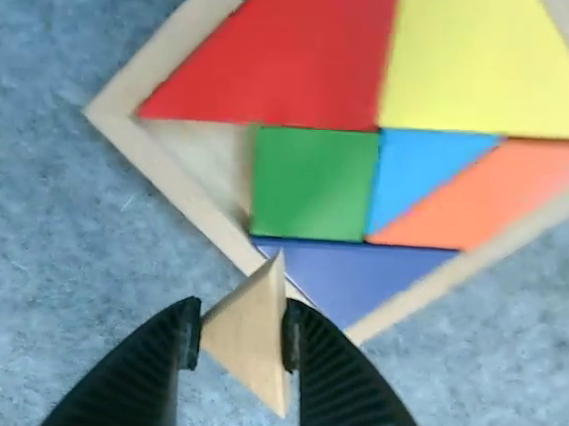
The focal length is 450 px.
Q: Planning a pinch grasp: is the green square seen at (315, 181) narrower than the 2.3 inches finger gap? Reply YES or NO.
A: YES
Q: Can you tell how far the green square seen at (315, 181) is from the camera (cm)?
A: 13.5 centimetres
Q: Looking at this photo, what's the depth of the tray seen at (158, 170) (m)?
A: 0.137 metres
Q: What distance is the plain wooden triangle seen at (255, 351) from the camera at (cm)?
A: 11.9 centimetres
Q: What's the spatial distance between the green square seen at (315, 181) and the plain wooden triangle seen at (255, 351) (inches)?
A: 2.1 inches
